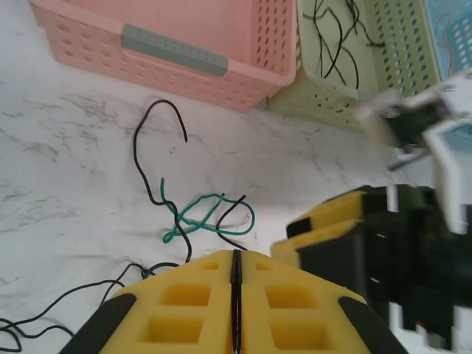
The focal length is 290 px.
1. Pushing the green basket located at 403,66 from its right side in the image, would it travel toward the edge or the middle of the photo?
the middle
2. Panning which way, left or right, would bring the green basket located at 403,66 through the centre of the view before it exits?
right
